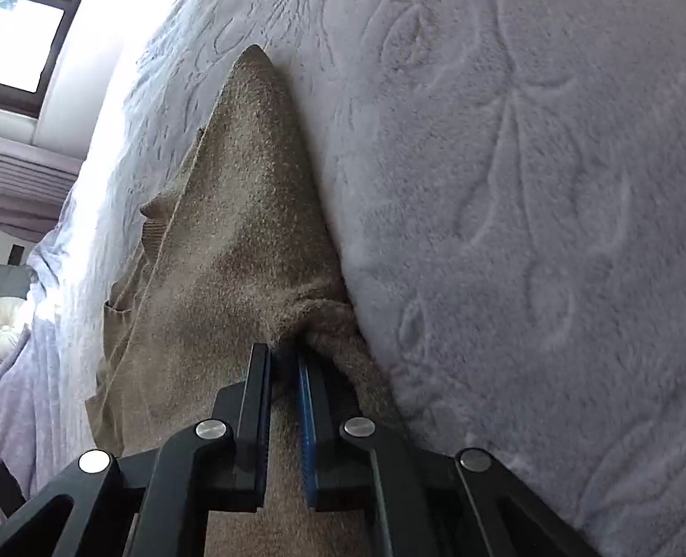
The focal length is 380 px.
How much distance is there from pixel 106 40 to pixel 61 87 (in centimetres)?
35.0

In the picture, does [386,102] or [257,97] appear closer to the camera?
[386,102]

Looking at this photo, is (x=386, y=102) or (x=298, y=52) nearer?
(x=386, y=102)

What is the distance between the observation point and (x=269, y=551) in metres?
0.106

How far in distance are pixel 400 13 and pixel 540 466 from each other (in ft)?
0.405

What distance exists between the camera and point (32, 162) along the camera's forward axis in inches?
56.27

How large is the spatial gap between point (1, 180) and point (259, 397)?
230.3cm

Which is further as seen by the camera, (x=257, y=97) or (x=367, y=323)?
(x=257, y=97)

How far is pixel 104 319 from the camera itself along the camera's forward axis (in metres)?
0.328

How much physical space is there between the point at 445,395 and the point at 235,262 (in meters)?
0.093

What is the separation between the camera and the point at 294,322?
0.344 ft

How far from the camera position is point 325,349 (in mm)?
102

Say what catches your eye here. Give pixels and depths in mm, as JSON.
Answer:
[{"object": "pale lilac embossed coverlet", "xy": [568, 148], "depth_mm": 61}]

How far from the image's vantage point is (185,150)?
0.880ft

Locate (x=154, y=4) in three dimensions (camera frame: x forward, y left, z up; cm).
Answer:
(83.0, 54.0, 84.4)

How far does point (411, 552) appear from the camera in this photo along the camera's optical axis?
45mm

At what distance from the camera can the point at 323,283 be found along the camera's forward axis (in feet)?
0.371

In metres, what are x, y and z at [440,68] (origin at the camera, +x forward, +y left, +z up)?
(0.085, -0.027, 0.053)
